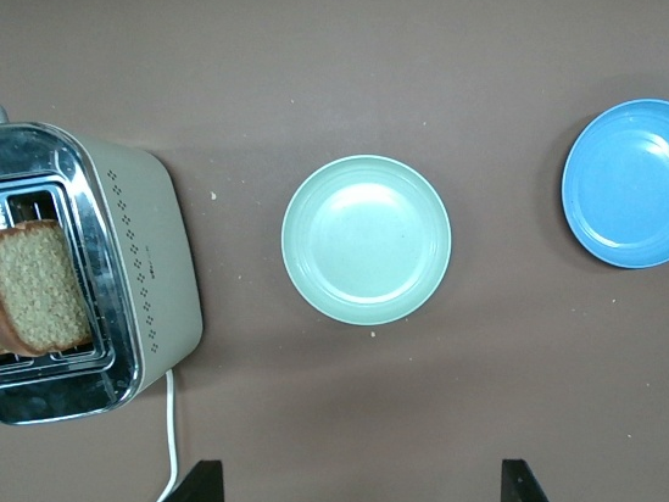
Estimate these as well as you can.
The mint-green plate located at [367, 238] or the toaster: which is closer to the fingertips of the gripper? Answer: The toaster
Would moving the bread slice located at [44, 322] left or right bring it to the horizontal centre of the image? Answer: Right
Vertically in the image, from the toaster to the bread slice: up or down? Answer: Down
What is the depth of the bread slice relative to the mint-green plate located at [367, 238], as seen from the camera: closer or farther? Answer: Closer
